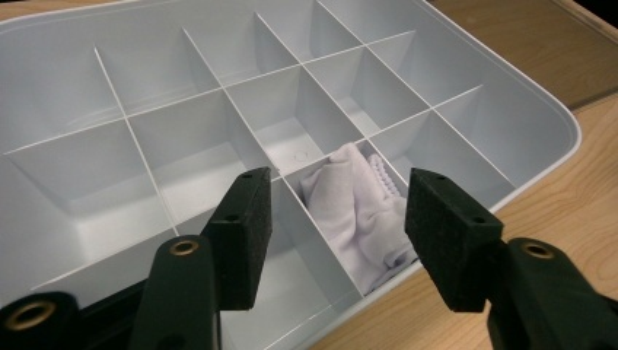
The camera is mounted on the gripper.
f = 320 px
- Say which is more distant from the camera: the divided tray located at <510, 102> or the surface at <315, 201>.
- The divided tray located at <510, 102>
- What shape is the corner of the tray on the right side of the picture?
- Rounded
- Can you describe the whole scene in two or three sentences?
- A pale grey or white plastic tray with many compartments rests on a light wood-look surface. A crumpled, light lavender-white piece of fabric sits in one compartment, and the other compartments in view look empty. Two black gripper fingers reach in from the bottom of the picture, on either side of the fabric.
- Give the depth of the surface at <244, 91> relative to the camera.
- 259 mm
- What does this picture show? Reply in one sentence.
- A black gripper is positioned over a pale divided tray that has a light-coloured piece of fabric in one of its compartments.
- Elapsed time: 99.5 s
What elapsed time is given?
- 99.5 s
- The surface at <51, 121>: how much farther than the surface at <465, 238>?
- 191 mm
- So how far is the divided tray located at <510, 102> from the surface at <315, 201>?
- 198 mm
